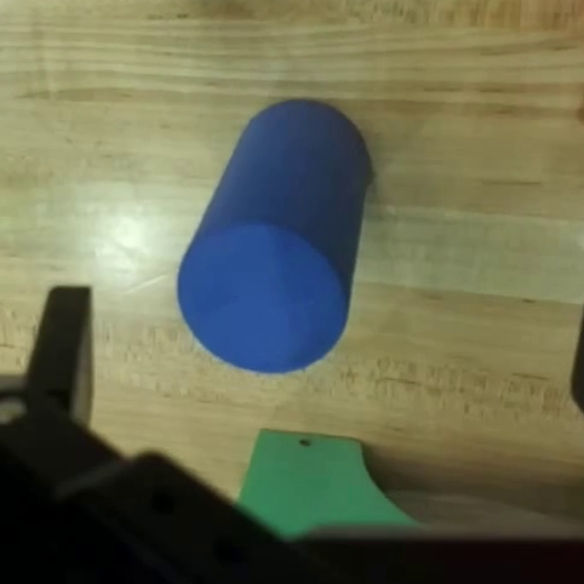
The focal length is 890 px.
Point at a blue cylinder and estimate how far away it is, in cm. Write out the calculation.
Location: (267, 268)
Endpoints: (202, 222), (356, 248)
Size in the image = √((356 - 202)² + (248 - 222)²) = 156 px
True size ≈ 3.5 cm
Depth = focal length · true size / size in the image = 890 · 3.5 / 156 = 20.0 cm
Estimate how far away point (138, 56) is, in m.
0.26
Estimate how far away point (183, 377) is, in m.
0.31
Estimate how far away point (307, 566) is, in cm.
8.0
